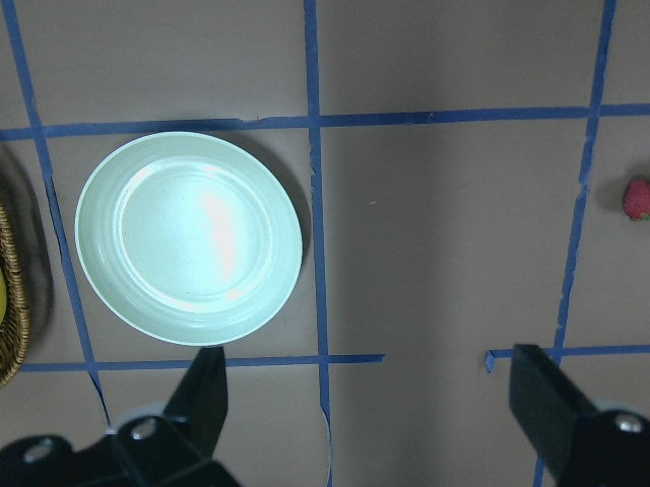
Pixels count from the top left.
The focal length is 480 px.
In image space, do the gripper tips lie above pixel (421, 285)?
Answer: No.
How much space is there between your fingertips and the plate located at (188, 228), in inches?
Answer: I'd put it at 12.2 in.
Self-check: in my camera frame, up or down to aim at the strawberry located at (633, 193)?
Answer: Nudge it up.
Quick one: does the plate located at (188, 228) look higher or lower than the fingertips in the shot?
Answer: The plate located at (188, 228) is higher in the shot.
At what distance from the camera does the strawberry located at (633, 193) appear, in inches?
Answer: The strawberry located at (633, 193) sits about 16.2 in away.
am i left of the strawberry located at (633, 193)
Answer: yes
